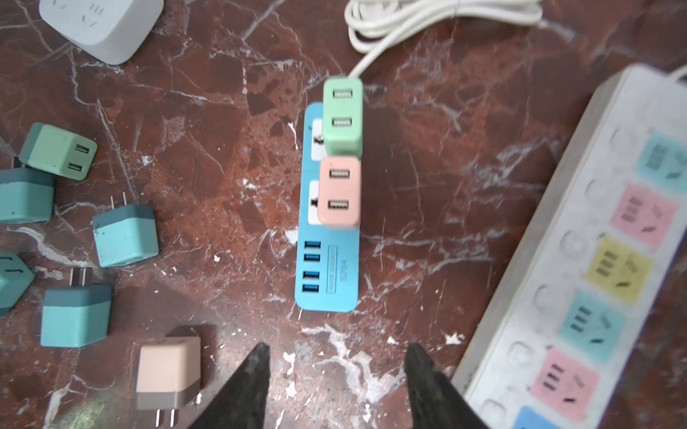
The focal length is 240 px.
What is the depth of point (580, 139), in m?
0.20
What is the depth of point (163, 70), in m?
0.26
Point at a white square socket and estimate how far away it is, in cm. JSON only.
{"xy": [106, 27], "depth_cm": 23.8}
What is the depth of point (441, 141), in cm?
22.4
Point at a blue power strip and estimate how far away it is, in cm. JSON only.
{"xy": [327, 262], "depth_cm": 18.9}
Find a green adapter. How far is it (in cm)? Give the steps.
Location: (342, 99)
Endpoints: (323, 117), (362, 118)
Size in the image = sqrt((362 - 323)**2 + (118 - 117)**2) = 39 px
True size ~ 2.5 cm
Depth = focal length * true size / size in the image = 240 * 2.5 / 39 = 15.4 cm
